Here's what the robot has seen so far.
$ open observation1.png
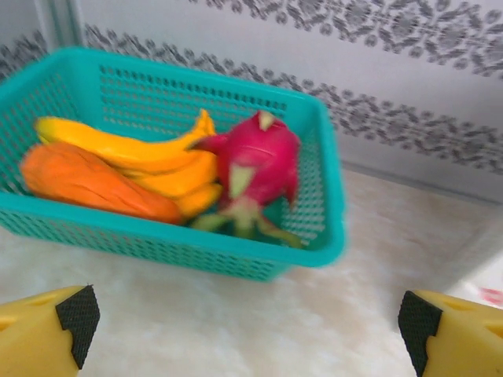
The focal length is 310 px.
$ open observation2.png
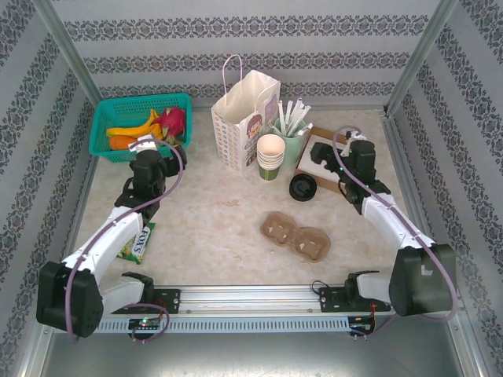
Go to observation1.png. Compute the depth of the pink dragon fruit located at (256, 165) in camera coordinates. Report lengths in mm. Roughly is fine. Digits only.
316
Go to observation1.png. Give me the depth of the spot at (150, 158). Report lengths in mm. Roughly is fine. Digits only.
339
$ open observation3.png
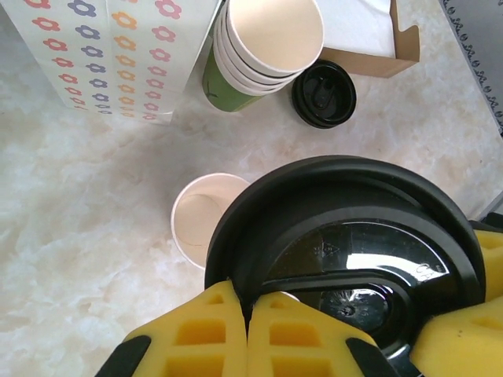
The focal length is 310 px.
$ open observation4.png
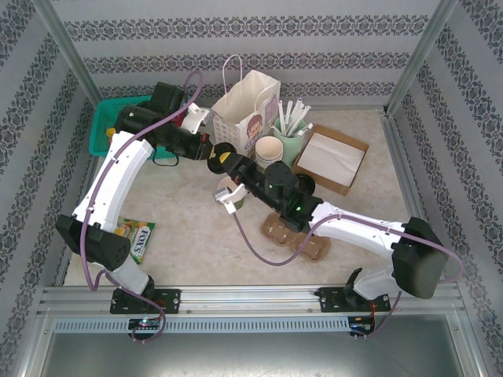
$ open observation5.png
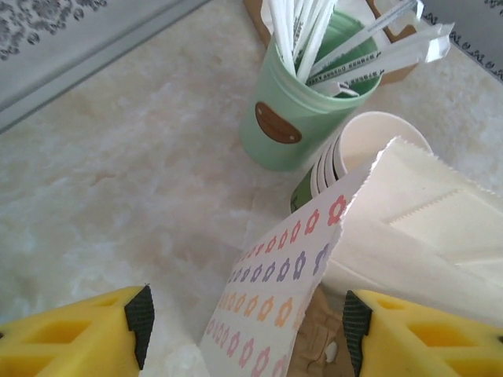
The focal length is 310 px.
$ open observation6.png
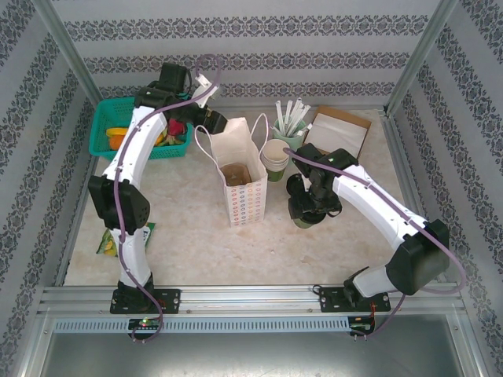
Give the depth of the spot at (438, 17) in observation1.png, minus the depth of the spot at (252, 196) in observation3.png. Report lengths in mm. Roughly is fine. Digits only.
274
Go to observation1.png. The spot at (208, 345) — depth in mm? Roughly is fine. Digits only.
275
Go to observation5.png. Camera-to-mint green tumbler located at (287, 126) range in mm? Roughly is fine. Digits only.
304
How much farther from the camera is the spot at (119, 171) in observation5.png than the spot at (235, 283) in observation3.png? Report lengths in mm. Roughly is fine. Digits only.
269
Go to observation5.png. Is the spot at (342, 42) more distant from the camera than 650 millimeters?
no
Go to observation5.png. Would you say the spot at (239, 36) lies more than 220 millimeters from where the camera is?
yes
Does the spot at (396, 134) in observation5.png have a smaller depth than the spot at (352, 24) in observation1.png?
yes
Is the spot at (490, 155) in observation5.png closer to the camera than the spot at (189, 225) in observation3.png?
no
